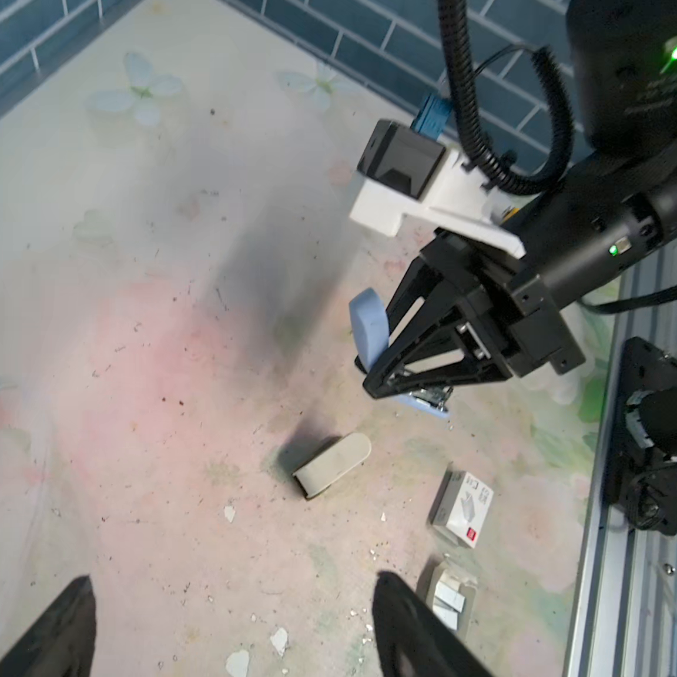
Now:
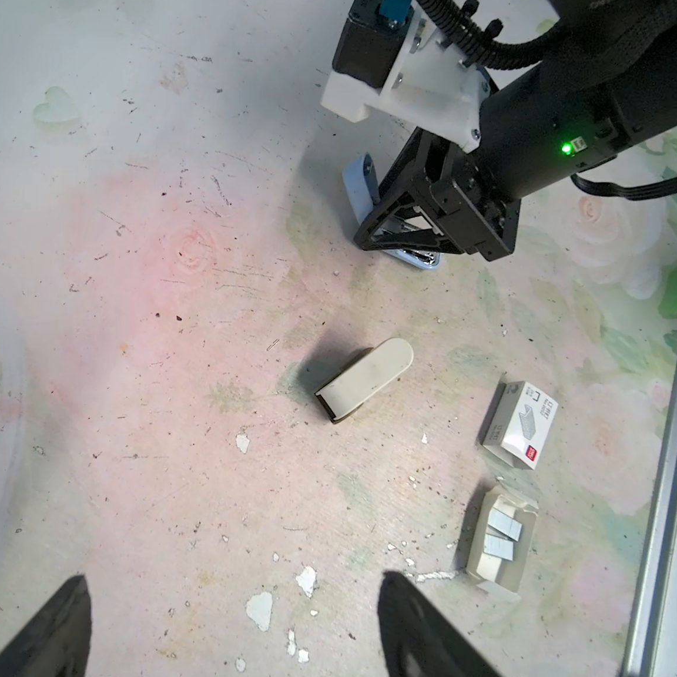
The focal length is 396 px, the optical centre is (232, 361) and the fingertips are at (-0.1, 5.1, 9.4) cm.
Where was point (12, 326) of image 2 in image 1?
[42, 403]
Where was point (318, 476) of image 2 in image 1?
[293, 546]
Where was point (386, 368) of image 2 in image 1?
[349, 456]
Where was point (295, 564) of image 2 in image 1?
[270, 625]
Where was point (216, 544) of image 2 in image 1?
[202, 604]
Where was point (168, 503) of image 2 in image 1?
[163, 564]
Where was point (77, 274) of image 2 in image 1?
[99, 362]
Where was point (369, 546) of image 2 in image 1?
[334, 611]
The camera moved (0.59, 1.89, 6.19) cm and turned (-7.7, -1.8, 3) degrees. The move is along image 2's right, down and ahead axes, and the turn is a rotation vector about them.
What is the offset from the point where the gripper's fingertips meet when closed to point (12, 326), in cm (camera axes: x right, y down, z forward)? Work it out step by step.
In image 1: (42, 403)
Lens distortion: small
Without the rotation = (42, 403) rotated by (7.7, 1.8, -3) degrees = (59, 359)
Disparity in x = 59 - 12 = 47 px
Pixels from centre = 59 - 232 = -173 px
Depth = (focal length * move right - pixels from centre * move ahead) / disparity = (396 * 0.59 - (-173) * 6.19) / 47 = (233.64 - (-1070.87)) / 47 = 1304.51 / 47 = 27.8 cm
Right of the camera = (x - centre x) * depth / focal length = (12 - 232) * 27.8 / 396 = -15.4 cm
Down from the camera = (y - centre y) * depth / focal length = (326 - 361) * 27.8 / 396 = -2.5 cm
Offset = (right, down, depth) - fingertips = (-15.4, -2.5, 27.8) - (-0.1, 5.1, 9.4) = (-15.3, -7.6, 18.4) cm
Between the fingers? no
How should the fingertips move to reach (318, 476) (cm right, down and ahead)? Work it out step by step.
In image 1: (293, 546)
Lens distortion: small
Without the rotation = (293, 546) rotated by (7.7, 1.8, -3) degrees = (310, 482)
Disparity in x = 310 - 318 = -8 px, too small to triangulate
Depth ~ 28.0 cm
Right of the camera ~ 6.1 cm
Down from the camera ~ 7.6 cm
Offset = (right, down, depth) - fingertips = (6.1, 7.6, 28.0) - (-0.1, 5.1, 9.4) = (6.2, 2.5, 18.6) cm
Between the fingers? no
